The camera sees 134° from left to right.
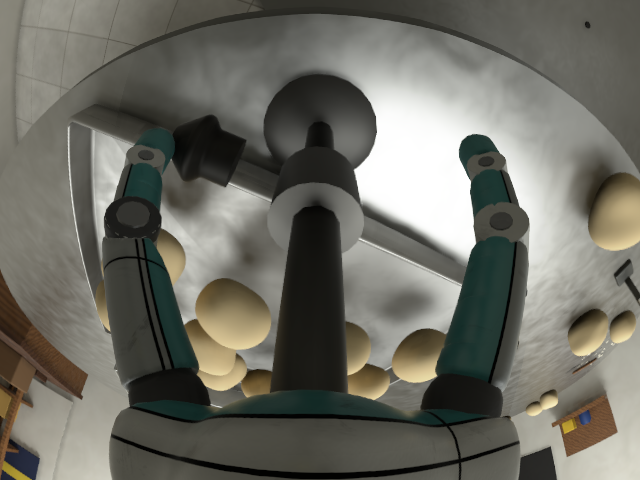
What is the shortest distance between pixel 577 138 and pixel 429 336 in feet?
1.06

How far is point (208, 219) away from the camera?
0.29 m

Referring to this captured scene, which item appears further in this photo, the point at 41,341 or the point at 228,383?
the point at 41,341

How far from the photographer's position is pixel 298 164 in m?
0.13

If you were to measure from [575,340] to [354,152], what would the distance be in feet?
2.42

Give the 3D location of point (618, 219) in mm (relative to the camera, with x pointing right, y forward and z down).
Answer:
(385, 202, -26)

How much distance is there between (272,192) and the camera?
234 millimetres

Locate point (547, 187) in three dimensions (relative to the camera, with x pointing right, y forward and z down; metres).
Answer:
(0.283, 0.255, -0.065)

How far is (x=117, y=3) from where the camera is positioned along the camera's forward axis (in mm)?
606

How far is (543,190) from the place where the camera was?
0.26 metres

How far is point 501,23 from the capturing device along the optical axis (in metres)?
0.67

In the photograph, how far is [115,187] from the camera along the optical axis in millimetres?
262

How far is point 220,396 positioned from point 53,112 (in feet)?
2.54

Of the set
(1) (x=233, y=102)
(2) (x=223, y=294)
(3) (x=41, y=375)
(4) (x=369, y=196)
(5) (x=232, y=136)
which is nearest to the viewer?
(5) (x=232, y=136)

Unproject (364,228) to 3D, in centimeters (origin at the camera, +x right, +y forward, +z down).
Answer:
(4.4, 26.9, -1.1)

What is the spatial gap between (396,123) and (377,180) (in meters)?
0.06

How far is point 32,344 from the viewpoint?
31.86 inches

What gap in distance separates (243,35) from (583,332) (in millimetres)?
860

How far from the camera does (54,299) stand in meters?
0.47

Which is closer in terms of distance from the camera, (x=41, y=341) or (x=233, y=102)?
(x=233, y=102)

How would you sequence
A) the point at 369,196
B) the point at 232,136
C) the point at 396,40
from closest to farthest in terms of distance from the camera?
the point at 232,136, the point at 396,40, the point at 369,196

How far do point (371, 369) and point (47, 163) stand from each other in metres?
0.59

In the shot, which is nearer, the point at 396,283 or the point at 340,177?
the point at 340,177
